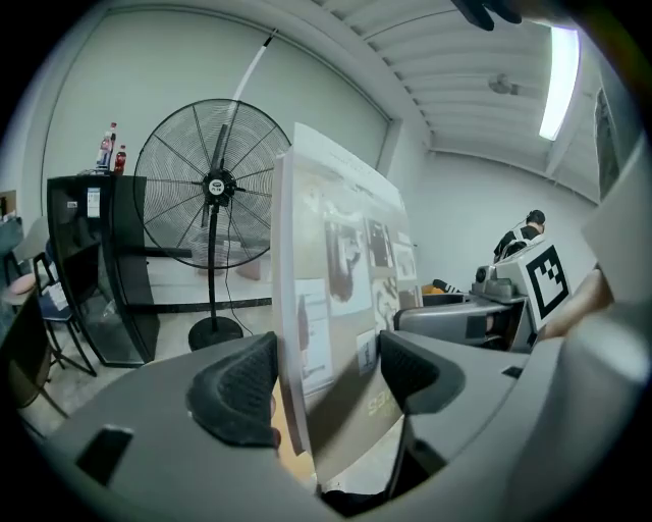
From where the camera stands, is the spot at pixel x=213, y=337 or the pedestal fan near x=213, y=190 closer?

The pedestal fan near x=213, y=190

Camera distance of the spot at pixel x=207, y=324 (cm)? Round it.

93 cm

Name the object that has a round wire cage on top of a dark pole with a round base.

A pedestal fan

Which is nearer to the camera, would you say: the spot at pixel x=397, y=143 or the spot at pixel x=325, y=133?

The spot at pixel x=325, y=133

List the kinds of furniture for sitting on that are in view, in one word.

Chairs

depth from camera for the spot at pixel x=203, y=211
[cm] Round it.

56 cm

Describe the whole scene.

A gripper with black ridged pads holds an upright, pale printed item with pictures on its cover in a white-walled room. Behind it are a large standing fan, a black cabinet with bottles on top, and some chairs. On the right, a person in a dark cap is near equipment with a black-and-white square marker, under a bright ceiling light.

